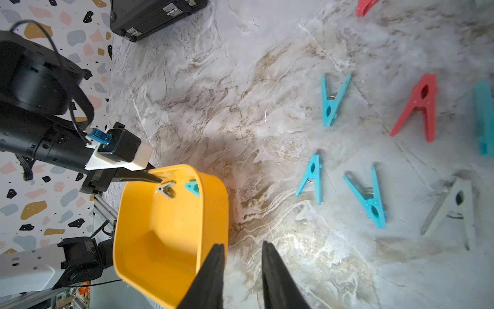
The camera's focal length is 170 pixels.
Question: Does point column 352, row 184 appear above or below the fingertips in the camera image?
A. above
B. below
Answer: A

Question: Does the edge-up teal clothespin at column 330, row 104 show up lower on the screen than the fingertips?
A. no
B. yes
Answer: A

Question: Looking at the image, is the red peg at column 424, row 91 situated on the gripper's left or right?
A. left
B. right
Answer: B

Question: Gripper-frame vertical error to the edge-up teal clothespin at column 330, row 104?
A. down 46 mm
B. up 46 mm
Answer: B

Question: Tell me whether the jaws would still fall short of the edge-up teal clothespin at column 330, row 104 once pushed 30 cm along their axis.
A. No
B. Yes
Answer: A

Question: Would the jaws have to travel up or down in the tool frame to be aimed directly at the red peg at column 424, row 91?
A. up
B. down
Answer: A

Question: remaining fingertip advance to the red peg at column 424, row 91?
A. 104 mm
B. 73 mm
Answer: A

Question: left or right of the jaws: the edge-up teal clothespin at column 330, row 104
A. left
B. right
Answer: B

